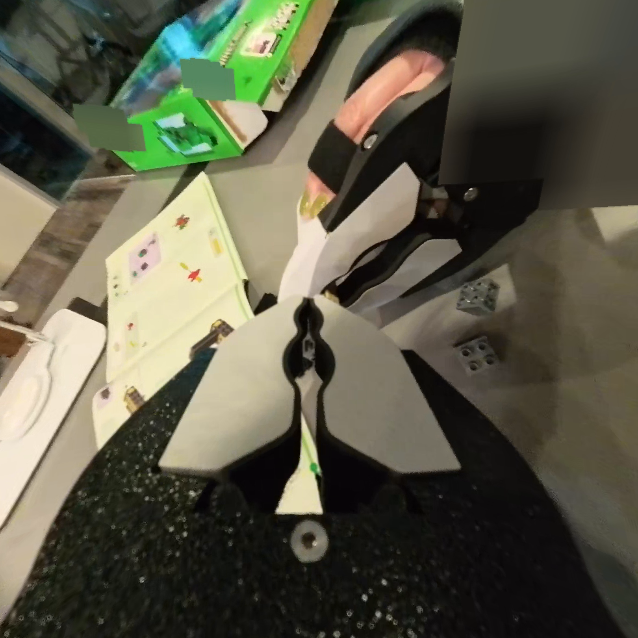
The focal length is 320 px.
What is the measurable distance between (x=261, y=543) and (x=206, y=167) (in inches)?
16.47

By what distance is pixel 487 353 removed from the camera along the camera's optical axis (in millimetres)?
162

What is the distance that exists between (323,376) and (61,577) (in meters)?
0.073

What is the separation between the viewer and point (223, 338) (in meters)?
0.229

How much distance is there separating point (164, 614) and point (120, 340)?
0.318 metres

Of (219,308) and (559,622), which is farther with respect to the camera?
(219,308)

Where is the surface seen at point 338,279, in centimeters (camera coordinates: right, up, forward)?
(1.0, 2.2, 17.4)

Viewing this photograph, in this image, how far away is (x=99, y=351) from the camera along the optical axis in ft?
1.025

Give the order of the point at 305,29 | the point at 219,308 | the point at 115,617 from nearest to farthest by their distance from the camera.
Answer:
the point at 115,617 → the point at 219,308 → the point at 305,29

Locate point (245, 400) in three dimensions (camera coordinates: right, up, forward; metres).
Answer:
(-0.018, -0.020, 0.078)

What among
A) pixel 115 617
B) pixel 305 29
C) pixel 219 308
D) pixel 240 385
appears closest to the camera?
pixel 115 617

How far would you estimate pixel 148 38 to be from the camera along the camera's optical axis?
2865 mm

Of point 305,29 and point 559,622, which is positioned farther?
point 305,29

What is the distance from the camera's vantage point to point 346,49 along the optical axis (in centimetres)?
34.5

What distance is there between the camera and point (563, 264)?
0.165 metres

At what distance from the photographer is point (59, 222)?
2.644 meters

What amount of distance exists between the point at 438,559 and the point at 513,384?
12.8 centimetres

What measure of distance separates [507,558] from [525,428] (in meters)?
0.111

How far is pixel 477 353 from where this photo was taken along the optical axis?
0.538ft

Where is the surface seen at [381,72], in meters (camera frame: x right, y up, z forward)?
(0.025, 0.098, 0.128)

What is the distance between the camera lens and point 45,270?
2313 mm

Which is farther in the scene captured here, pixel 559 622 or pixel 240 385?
pixel 240 385

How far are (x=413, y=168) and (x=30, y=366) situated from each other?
0.457 metres
